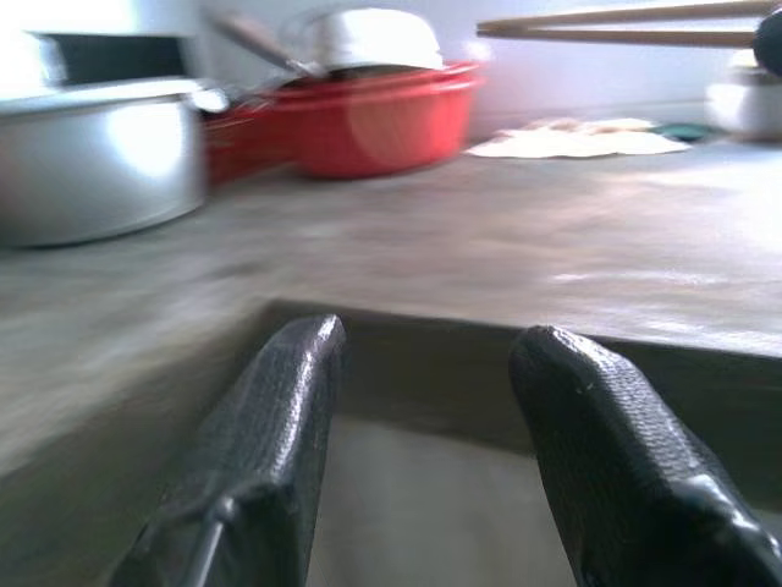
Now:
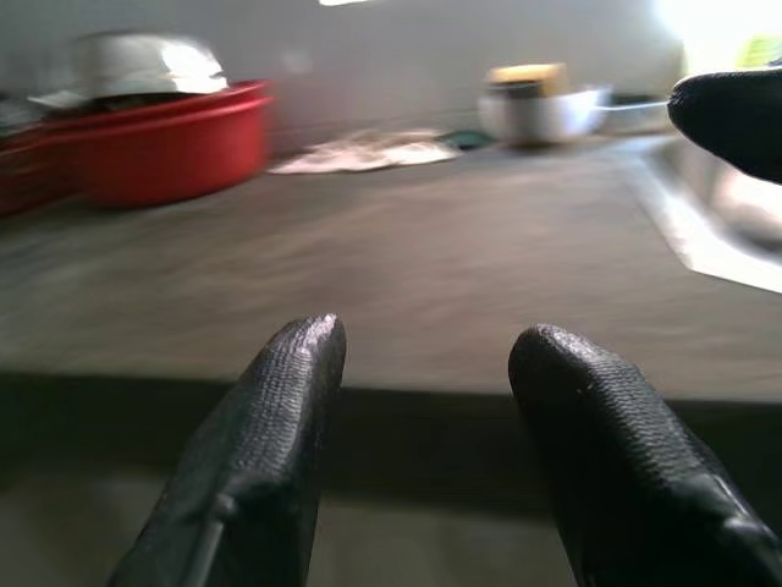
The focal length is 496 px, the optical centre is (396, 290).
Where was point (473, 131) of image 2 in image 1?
[690, 124]
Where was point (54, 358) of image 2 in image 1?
[371, 305]
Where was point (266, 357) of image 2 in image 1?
on the gripper
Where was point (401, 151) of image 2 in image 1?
[615, 141]
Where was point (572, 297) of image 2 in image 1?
out of view
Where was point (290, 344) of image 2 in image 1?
on the gripper
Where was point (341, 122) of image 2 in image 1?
[533, 112]
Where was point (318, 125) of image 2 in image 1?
[507, 113]
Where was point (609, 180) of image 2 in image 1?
out of view
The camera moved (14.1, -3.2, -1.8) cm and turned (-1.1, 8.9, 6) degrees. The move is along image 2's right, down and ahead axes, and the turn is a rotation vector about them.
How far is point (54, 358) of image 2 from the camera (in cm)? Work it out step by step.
Match in image 1: (371, 305)
Lens distortion: small
Without the rotation = (371, 305) rotated by (1.1, -8.9, -6) degrees = (294, 302)
Shift in x = 294 − 54 = 240 px
Pixels from centre = 294 − 396 = -102 px
Depth = (focal length × move right − pixels from centre × move ahead) / shift = (496 × 14.1 − (-102) × (-1.8)) / 240 = (6993.6 − 183.6) / 240 = 6810 / 240 = 28.4 cm
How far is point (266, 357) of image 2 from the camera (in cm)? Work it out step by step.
Match in image 1: it moves with the camera, so can't triangulate
Depth by eye ≈ 7.5 cm
